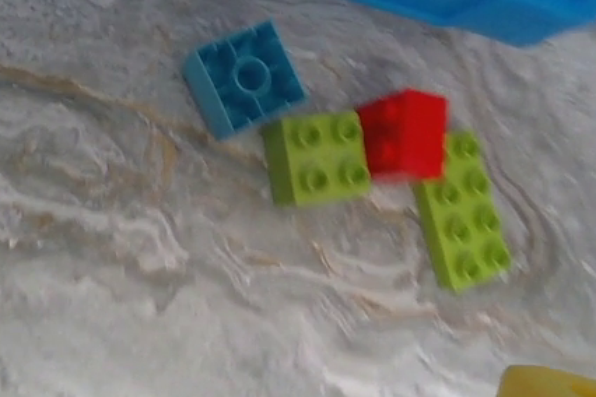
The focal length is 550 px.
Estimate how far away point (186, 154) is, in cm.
20.4
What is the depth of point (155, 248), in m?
0.198
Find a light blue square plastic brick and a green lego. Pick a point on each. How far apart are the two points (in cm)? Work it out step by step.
Light blue square plastic brick: pixel (239, 77), depth ≈ 19.6 cm
Green lego: pixel (315, 151), depth ≈ 20.0 cm
Gap in the image plane ≈ 3.8 cm
Depth gap = 20.0 - 19.6 = 0.4 cm
Straight-line distance = sqrt(gap in the image plane^2 + depth gap^2) = sqrt(3.8^2 + 0.4^2) = 3.8 cm
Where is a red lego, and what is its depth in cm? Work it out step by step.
Position in the image: (405, 126)
Opposite edges: (402, 91), (402, 181)
Size in the image = 181 - 91 = 90 px
Actual size ≈ 3.3 cm
Depth = focal length * actual size / size in the image = 550 * 3.3 / 90 = 20.2 cm
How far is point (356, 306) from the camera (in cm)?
22.1
